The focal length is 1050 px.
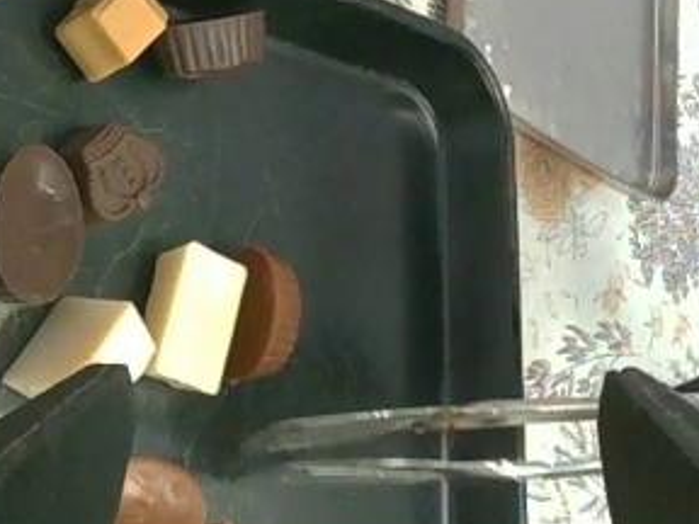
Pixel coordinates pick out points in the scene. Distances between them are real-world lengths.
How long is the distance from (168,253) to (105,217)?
2.5 centimetres

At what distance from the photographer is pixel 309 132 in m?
0.337

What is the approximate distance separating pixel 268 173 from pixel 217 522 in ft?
0.343

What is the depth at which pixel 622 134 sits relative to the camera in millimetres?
499

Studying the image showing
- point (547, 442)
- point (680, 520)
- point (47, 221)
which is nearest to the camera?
point (680, 520)

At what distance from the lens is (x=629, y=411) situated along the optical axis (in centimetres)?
13.1

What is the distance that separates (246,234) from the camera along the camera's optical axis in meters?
0.312

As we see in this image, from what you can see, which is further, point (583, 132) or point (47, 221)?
point (583, 132)

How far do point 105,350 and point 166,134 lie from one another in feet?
0.248

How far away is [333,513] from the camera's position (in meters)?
0.330

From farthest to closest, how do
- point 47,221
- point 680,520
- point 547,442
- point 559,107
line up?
point 559,107 > point 547,442 > point 47,221 > point 680,520

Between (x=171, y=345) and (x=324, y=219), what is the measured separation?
87 mm

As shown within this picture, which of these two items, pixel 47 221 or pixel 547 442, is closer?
pixel 47 221

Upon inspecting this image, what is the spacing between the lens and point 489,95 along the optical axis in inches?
14.90

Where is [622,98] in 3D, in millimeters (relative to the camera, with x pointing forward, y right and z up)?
(503, 133, 80)

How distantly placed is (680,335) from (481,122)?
0.713 ft

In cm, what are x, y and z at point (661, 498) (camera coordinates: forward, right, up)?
(11.6, 3.5, -2.7)

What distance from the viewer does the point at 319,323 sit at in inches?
13.10

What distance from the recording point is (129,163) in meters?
0.264

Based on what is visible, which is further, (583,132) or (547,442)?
(583,132)

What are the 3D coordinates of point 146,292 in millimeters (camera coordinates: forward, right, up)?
(284, -54, -8)

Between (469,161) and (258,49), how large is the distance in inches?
4.55

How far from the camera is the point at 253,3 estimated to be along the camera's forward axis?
0.307 m
